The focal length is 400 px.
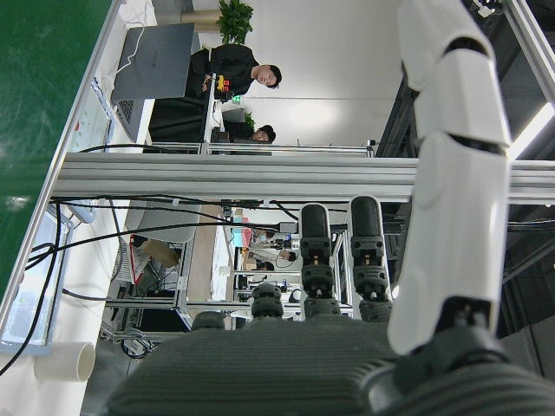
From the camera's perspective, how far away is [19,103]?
34.2cm

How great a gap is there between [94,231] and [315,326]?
1113 millimetres

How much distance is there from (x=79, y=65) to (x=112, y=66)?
79.4cm

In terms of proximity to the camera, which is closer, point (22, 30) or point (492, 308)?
point (492, 308)

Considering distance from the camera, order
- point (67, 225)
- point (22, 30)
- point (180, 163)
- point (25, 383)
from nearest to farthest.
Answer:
point (22, 30), point (180, 163), point (25, 383), point (67, 225)

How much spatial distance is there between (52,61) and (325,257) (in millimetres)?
345

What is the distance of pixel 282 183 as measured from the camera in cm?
56.1

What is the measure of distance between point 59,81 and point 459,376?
45.1 cm

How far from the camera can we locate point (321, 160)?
0.574 m

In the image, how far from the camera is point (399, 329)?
0.292 ft

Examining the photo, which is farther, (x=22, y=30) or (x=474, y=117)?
(x=22, y=30)

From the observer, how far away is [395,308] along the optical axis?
0.298ft

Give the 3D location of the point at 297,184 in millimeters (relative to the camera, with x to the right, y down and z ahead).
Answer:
(27, -37, 561)

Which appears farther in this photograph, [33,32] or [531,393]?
[33,32]

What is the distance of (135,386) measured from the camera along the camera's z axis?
87 mm

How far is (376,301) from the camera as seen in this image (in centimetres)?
20.9

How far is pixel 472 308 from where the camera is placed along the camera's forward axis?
0.080 meters

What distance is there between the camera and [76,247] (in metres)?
0.999

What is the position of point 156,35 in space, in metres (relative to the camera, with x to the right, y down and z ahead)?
(-0.386, -0.553, 1.268)

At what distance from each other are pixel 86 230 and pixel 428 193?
1.080 meters

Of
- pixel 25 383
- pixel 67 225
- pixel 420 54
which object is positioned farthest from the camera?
pixel 67 225

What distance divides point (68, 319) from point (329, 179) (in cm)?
76.8

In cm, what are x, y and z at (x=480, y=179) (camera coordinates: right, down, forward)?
(4.2, -0.6, 8.3)
